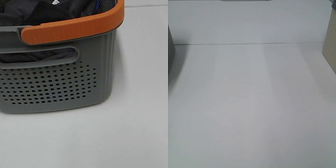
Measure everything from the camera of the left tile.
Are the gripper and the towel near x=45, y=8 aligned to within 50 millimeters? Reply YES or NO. NO
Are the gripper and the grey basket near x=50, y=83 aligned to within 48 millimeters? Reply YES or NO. NO
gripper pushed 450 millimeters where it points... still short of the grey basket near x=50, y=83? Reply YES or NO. NO
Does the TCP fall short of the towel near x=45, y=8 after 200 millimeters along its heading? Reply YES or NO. YES
